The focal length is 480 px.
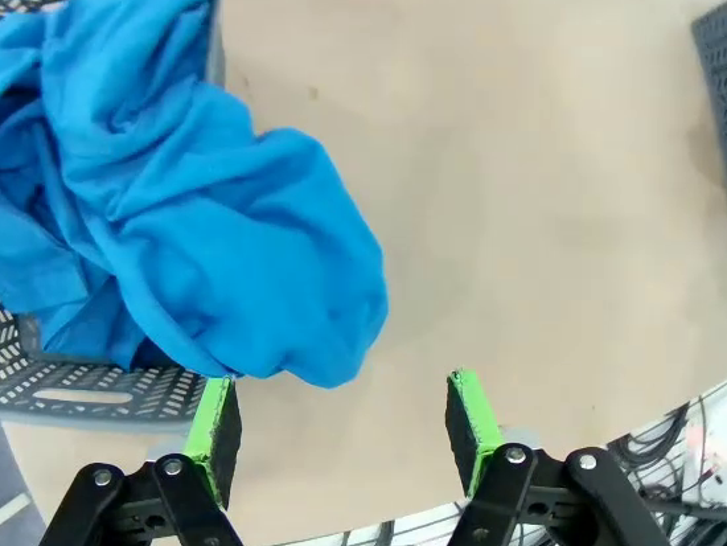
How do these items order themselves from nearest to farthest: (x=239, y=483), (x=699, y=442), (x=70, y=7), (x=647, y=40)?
(x=70, y=7)
(x=239, y=483)
(x=647, y=40)
(x=699, y=442)

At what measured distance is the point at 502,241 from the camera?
42.5 cm

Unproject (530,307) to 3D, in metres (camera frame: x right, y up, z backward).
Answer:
(0.158, -0.033, -0.434)

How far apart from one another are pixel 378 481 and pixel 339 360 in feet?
0.674

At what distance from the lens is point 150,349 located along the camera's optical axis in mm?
361

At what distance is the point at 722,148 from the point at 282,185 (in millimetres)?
546

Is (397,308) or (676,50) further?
(676,50)

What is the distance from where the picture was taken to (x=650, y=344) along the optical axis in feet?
1.517

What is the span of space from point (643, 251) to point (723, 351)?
208 millimetres

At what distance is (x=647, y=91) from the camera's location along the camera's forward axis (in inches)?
17.37

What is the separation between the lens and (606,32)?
42.9 centimetres

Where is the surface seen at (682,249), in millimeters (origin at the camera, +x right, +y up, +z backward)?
(364, 25, -461)

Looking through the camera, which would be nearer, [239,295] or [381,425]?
[239,295]

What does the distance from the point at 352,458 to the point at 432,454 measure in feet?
0.252

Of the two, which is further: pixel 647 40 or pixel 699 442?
pixel 699 442

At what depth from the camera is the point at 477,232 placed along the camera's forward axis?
42.0cm

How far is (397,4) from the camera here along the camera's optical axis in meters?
0.393

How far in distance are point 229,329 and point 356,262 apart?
0.082 m

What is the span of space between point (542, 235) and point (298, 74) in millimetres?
267

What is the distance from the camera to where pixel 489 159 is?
16.42 inches

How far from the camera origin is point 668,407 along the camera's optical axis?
0.475 m

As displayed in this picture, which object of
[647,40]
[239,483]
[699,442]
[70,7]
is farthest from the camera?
[699,442]

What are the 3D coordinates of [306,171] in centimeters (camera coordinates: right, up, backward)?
(-3.2, 5.6, -25.8)
